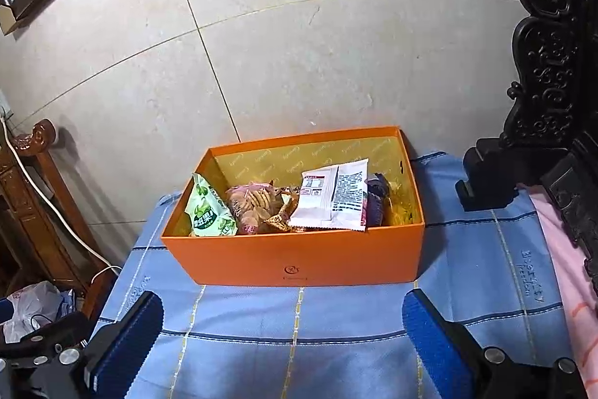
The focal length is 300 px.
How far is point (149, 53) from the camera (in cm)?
41.4
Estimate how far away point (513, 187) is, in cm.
37.6
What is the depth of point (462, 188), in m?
0.419
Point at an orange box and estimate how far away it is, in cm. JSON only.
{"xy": [385, 253], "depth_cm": 33.0}
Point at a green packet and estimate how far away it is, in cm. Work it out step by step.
Pixel: (210, 216)
Edges: (197, 173), (216, 235)
Apparent size = sqrt((216 - 197)^2 + (235 - 173)^2) = 65 px
Real size: about 8.6 cm
Depth = focal length * real size / apparent size = 300 * 8.6 / 65 = 39.7 cm
